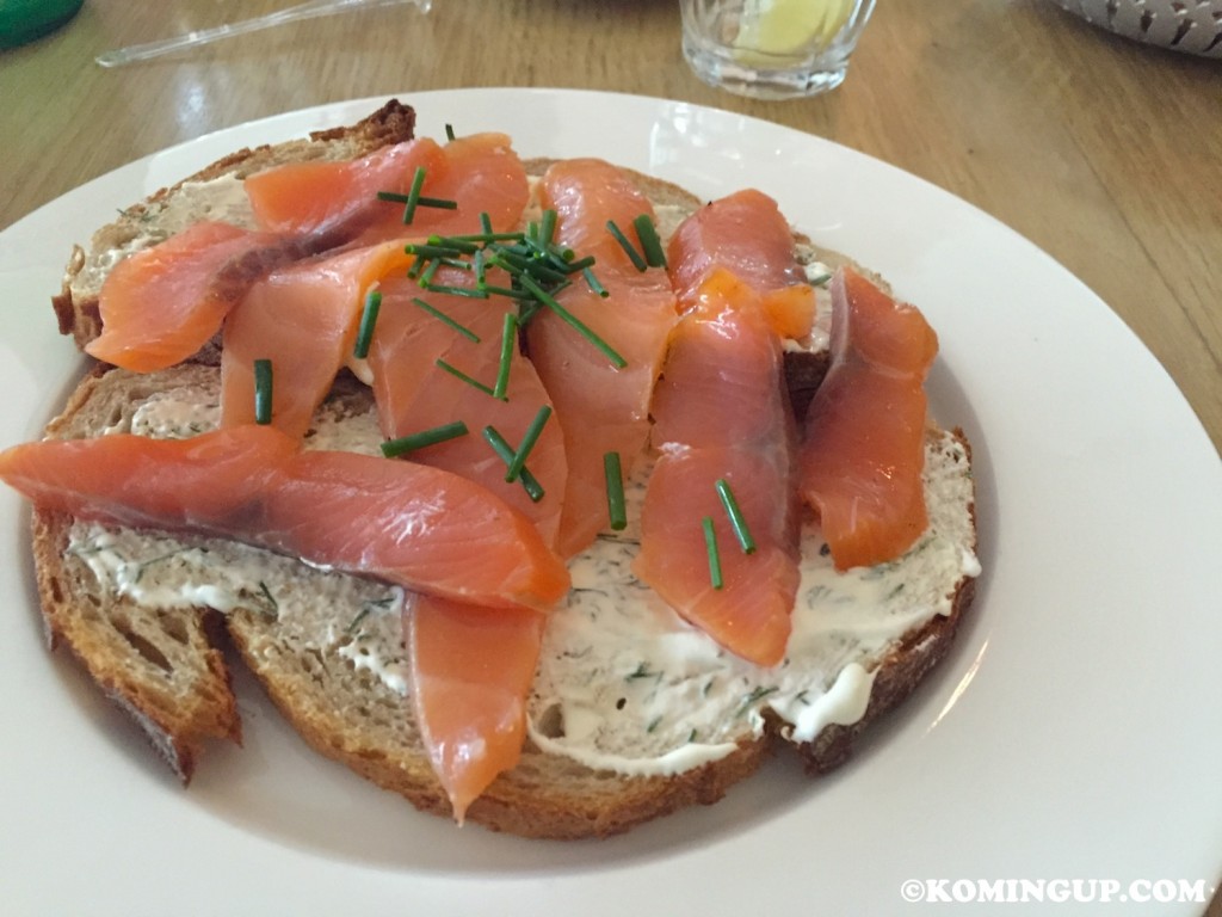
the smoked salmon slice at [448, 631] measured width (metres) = 0.03
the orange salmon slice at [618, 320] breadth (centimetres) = 3
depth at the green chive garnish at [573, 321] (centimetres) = 26
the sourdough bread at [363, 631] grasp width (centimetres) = 12
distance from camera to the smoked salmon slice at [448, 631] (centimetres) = 23
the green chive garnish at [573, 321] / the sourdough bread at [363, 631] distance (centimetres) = 8
